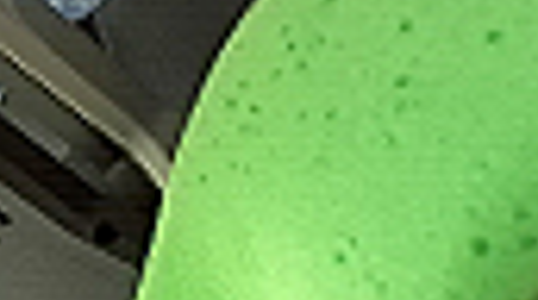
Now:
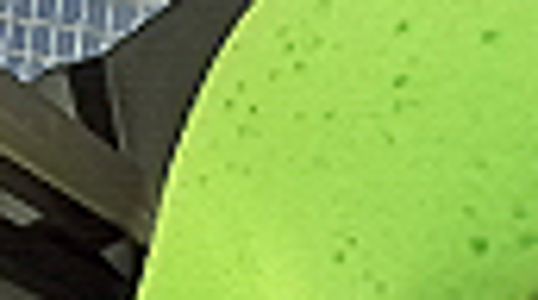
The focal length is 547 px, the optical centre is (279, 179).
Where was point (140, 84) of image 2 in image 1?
[137, 36]
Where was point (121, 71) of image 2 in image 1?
[115, 25]
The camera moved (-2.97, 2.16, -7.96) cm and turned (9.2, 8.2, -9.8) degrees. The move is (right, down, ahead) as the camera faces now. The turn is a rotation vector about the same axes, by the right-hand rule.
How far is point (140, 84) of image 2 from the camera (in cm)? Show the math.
Match in image 1: (137, 36)
Lens distortion: small
Without the rotation = (137, 36) rotated by (-9.2, -8.2, 9.8) degrees = (76, 93)
Parallax in x = 76 - 140 = -64 px
Pixels from centre = 76 - 279 = -203 px
Depth = (focal length · move right - pixels from centre · move ahead) / parallax = (547 · (-2.97) - (-203) · (-7.96)) / (-64) = (-1624.59 - 1615.88) / (-64) = -3240.47 / (-64) = 50.6 cm
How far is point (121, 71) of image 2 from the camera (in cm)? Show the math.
Match in image 1: (115, 25)
Lens distortion: small
Without the rotation = (115, 25) rotated by (-9.2, -8.2, 9.8) degrees = (56, 78)
Parallax in x = 56 - 121 = -65 px
Pixels from centre = 56 - 279 = -223 px
Depth = (focal length · move right - pixels from centre · move ahead) / parallax = (547 · (-2.97) - (-223) · (-7.96)) / (-65) = (-1624.59 - 1775.08) / (-65) = -3399.67 / (-65) = 52.3 cm
